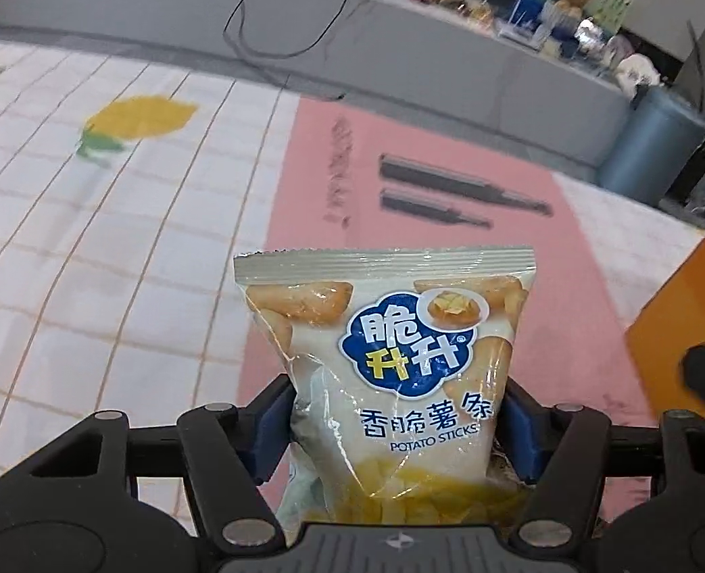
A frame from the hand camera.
Along the viewing direction, how far away is the spot at [217, 253]? A rough figure will do. Use a full sentence.
Relative to the camera, the spot at [217, 253] sits at a depth of 31 centimeters.
What's the camera depth reading for the spot at [397, 492]? A rough figure will do. Use a full sentence.
Seen from the camera, the spot at [397, 492] lies at a depth of 12 centimeters.
The spot at [332, 38] is how far from the camera? A rough figure will do. Use a full sentence.
From the look of it, the spot at [332, 38] is 134 centimeters from the camera.
If I drew a straight line from the spot at [332, 38] to the spot at [217, 253], how long would it be? A rough figure will do. Use a full sentence.
Going straight from the spot at [332, 38] to the spot at [217, 253] covers 123 centimeters.
How far from the camera would you say the spot at [380, 480] is? A rough figure will do. Use a full sentence.
From the lens, the spot at [380, 480] is about 12 centimeters away.
Report the depth value at the spot at [426, 232]. A rough figure will do. Use a full sentence.
The picture puts the spot at [426, 232] at a depth of 39 centimeters.
Give the depth of the spot at [173, 151] relative to the camera. A rough figure will do. Use a full sentence.
The range from the camera to the spot at [173, 151] is 37 centimeters.
